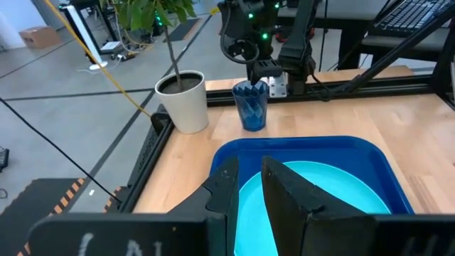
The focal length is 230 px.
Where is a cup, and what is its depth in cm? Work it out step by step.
Location: (250, 94)
Opposite edges: (250, 84), (250, 131)
Size in the image = 131 - 84 = 47 px
Real size ≈ 12.2 cm
Distance = focal length * real size / size in the image = 230 * 12.2 / 47 = 59.7 cm
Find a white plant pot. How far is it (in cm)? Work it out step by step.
Location: (185, 104)
Opposite edges: (163, 104), (205, 100)
Size in the image = sqrt((205 - 163)^2 + (104 - 100)^2) = 42 px
Real size ≈ 10.7 cm
Distance = focal length * real size / size in the image = 230 * 10.7 / 42 = 58.6 cm
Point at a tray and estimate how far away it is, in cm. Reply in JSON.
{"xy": [345, 152], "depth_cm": 50.7}
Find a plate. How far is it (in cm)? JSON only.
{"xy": [254, 242], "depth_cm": 37.1}
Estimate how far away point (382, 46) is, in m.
0.78
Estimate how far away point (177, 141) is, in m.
0.62
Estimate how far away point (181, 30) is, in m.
4.54
